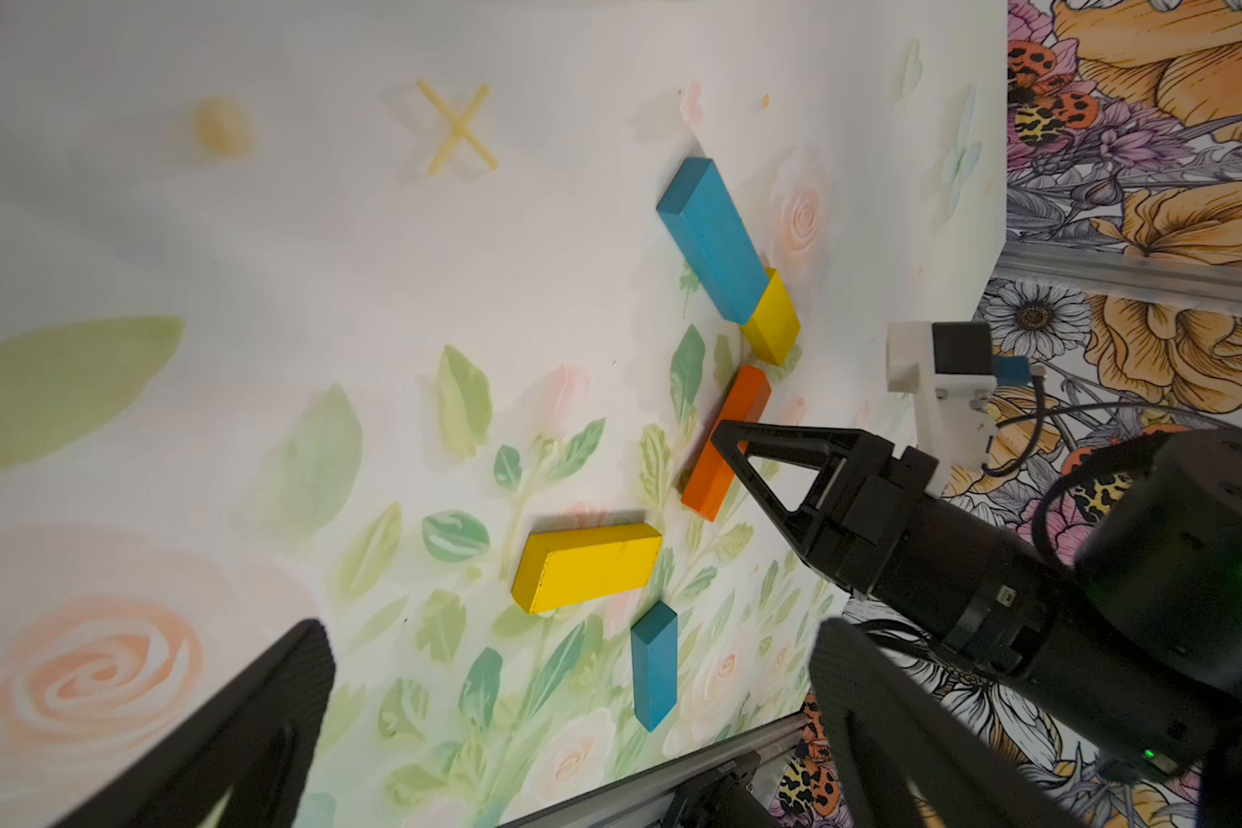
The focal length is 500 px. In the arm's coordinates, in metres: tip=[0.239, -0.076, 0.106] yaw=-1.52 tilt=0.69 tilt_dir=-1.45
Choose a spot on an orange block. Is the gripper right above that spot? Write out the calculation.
Orange block: at (745, 402)
Spot straight below the gripper: (388, 426)
Offset right in the image ≈ 0.203 m
Offset up in the image ≈ -0.058 m, after correcting for the viewing angle (in raw pixels, the point is above the landing spot)
Image right, in the arm's axes = (cos(yaw), sin(yaw)) = (cos(-1.52), sin(-1.52)) = (0.051, -0.999)
Image up, in the arm's axes = (-sin(yaw), cos(yaw)) = (0.999, 0.051)
Move = offset right × image right + offset up × image up = 0.203 × (0.051, -0.999) + (-0.058) × (0.999, 0.051) = (-0.048, -0.206) m
Goal = tip + move = (0.239, -0.076) + (-0.048, -0.206) = (0.191, -0.282) m
Distance to move = √((-0.048)² + (-0.206)²) = 0.212 m
Lined up (within 0.02 m)? 0.212 ≥ 0.02, so no
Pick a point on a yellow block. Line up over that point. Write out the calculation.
Yellow block: at (581, 564)
Spot straight below the gripper: (388, 426)
Offset right in the image ≈ 0.071 m
Offset up in the image ≈ -0.092 m
Image right, in the arm's axes = (cos(yaw), sin(yaw)) = (cos(-1.52), sin(-1.52)) = (0.051, -0.999)
Image up, in the arm's axes = (-sin(yaw), cos(yaw)) = (0.999, 0.051)
Move = offset right × image right + offset up × image up = 0.071 × (0.051, -0.999) + (-0.092) × (0.999, 0.051) = (-0.088, -0.076) m
Goal = tip + move = (0.239, -0.076) + (-0.088, -0.076) = (0.151, -0.152) m
Distance to move = √((-0.088)² + (-0.076)²) = 0.116 m
Already lined up (within 0.02 m)? 0.116 ≥ 0.02, so no
